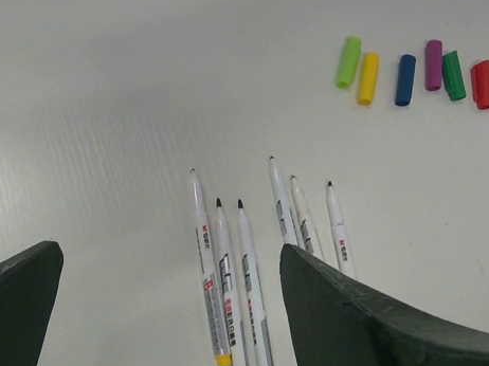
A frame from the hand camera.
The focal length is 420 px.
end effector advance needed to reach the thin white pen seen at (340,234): 9 cm
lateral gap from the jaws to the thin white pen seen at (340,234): Right by 11 cm
